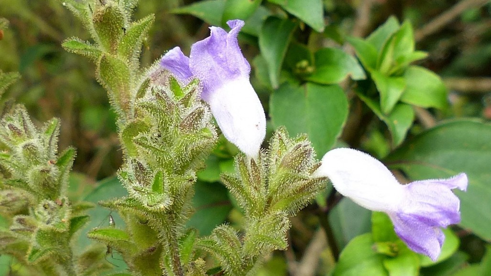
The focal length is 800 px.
Input: Determine the length of the white flower tube at [398, 197]. Measure in inches.
Output: About 1.1 inches, I think.
Input: What depth would a depth sensor at the camera report for the second purple flower at [223, 85]? Measure in inches.
Output: I'd say 6.1 inches.
